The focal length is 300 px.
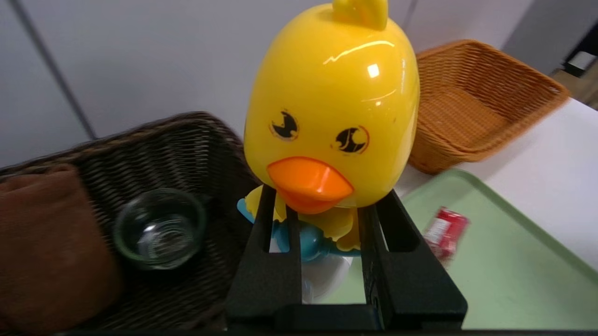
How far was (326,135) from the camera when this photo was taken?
0.258 feet

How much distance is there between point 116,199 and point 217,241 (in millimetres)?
110

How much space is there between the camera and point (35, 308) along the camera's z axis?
0.21 m

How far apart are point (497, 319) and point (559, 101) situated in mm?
334

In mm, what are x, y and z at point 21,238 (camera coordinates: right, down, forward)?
(-181, 45, 195)

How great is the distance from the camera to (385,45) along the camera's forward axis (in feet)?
0.25

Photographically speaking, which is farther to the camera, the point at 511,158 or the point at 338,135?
the point at 511,158

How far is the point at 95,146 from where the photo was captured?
0.26 m

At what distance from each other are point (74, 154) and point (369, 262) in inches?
10.66

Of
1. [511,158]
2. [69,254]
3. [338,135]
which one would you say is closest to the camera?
[338,135]

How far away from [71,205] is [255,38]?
222mm

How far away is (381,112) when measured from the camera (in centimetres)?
7.6

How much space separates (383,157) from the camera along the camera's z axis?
8.3 cm

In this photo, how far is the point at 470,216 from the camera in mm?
389

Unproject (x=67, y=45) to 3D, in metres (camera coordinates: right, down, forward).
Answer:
(-0.170, -0.092, 0.220)

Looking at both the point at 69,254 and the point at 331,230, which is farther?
the point at 69,254

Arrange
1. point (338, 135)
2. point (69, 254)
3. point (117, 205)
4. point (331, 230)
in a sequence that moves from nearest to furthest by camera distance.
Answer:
point (338, 135), point (331, 230), point (69, 254), point (117, 205)

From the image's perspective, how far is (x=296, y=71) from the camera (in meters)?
0.07

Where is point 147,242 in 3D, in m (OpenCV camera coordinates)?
(-0.148, 0.072, 0.294)

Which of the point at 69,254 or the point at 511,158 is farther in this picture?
the point at 511,158

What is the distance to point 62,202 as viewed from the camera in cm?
21.8

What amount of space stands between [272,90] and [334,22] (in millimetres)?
24

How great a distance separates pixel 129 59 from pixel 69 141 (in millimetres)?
94
